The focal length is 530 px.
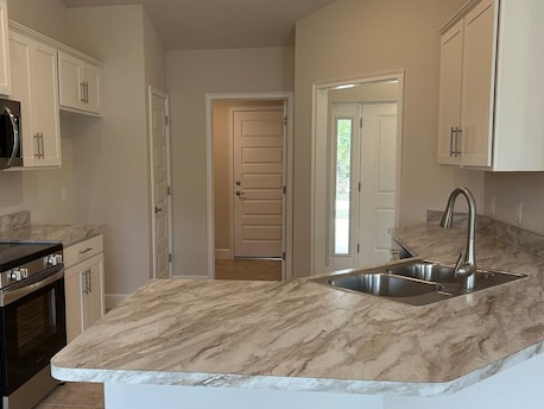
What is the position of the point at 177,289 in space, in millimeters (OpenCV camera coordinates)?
(-352, 316, 1952)

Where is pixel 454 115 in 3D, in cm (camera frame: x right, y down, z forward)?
(106, -51, 321)

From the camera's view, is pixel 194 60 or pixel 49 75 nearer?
pixel 49 75

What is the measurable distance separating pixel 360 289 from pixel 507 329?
0.76 metres

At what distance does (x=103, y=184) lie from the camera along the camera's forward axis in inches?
191

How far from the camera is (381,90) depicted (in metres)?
6.07

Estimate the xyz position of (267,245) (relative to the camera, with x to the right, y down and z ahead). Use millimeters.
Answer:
(-63, 592, 7639)

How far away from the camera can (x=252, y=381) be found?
1.20 m

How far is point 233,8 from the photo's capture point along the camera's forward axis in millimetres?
4963

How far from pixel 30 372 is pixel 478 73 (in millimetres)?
2816

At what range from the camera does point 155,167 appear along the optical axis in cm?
514

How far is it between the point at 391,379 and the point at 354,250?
5.11 meters

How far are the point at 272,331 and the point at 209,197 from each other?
448 cm

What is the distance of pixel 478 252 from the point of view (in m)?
2.79

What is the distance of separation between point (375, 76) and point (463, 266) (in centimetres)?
258

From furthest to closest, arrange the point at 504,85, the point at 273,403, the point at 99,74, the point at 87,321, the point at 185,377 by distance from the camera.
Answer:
the point at 99,74
the point at 87,321
the point at 504,85
the point at 273,403
the point at 185,377

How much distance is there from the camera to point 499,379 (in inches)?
72.4

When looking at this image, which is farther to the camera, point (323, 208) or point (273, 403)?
point (323, 208)

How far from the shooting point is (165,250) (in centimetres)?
566

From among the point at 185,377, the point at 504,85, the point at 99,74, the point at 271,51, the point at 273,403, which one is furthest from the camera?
the point at 271,51

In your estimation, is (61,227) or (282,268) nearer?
(61,227)

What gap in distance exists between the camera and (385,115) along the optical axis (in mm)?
6113

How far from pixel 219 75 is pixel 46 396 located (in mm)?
3822
